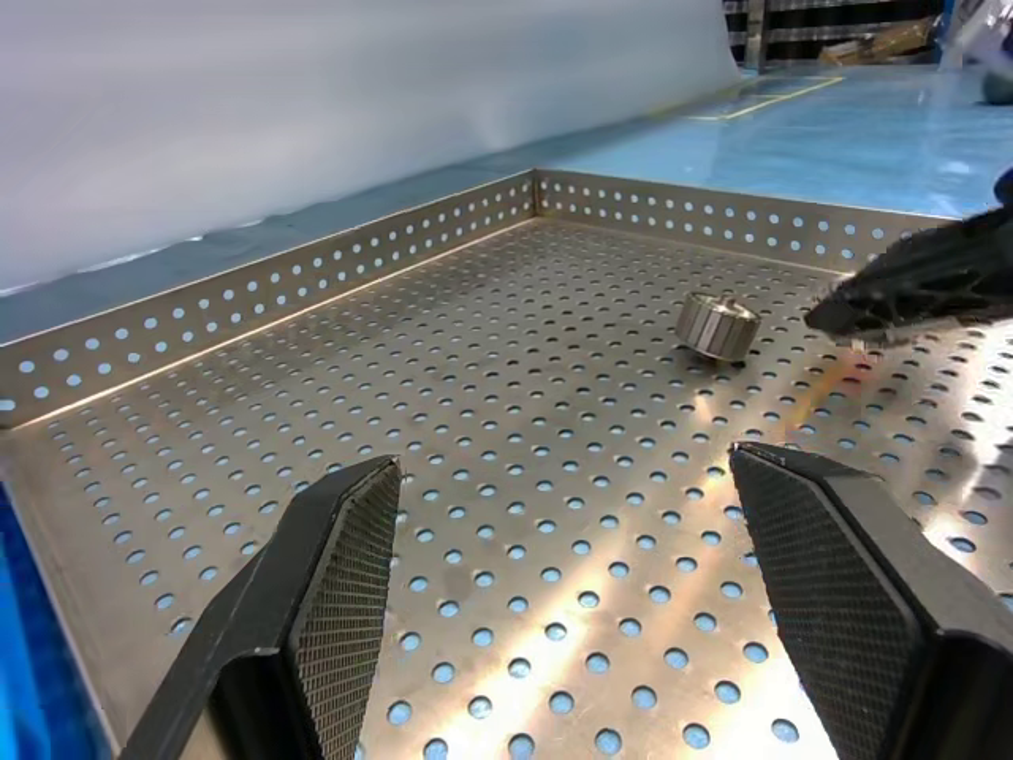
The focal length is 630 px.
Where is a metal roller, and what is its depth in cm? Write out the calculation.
Location: (716, 325)
Edge pixels: (681, 311), (751, 339)
Size in the image = √((751 − 681)² + (339 − 311)²) = 75 px
Real size ≈ 3.8 cm
Distance = focal length × real size ÷ size in the image = 630 × 3.8 ÷ 75 = 31.9 cm
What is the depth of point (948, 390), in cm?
29.2
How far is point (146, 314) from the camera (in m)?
0.352
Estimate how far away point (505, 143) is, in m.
0.752
